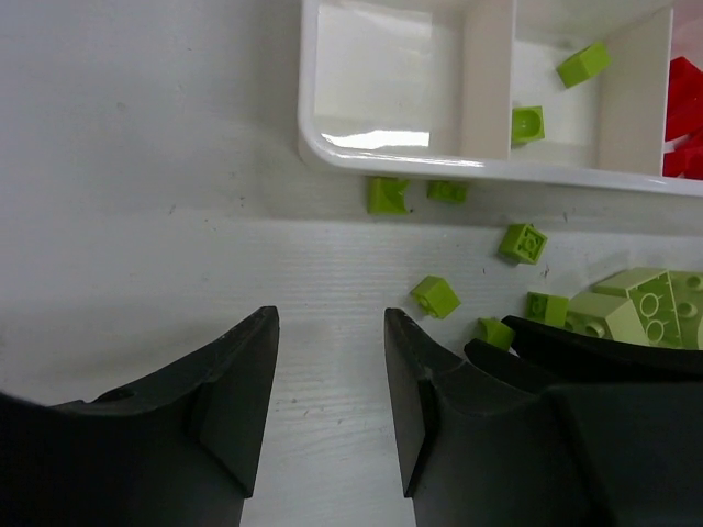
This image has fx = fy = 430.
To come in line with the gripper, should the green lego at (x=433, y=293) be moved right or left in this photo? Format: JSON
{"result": "left"}
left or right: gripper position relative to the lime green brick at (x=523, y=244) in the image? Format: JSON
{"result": "left"}
